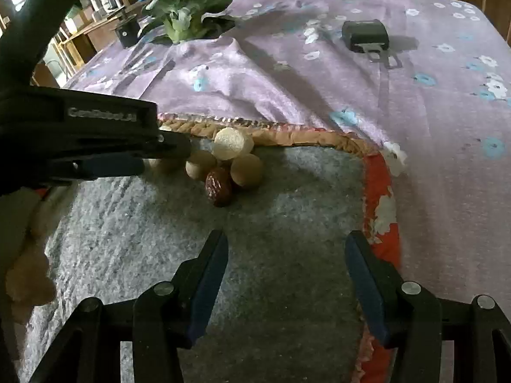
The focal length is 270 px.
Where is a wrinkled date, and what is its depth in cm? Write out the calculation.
Position in the image: (219, 187)
Opposite edges: (215, 168), (222, 206)
Span in pixels = sqrt((222 - 215)**2 + (206 - 168)**2) = 39 px
Physical span ~ 2.5 cm
Depth = focal length * physical span / span in pixels = 270 * 2.5 / 39 = 17.3 cm
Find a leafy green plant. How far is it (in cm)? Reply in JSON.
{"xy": [180, 6], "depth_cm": 31.9}
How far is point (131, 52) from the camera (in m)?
0.434
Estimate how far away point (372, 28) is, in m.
0.254
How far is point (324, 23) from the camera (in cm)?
33.4
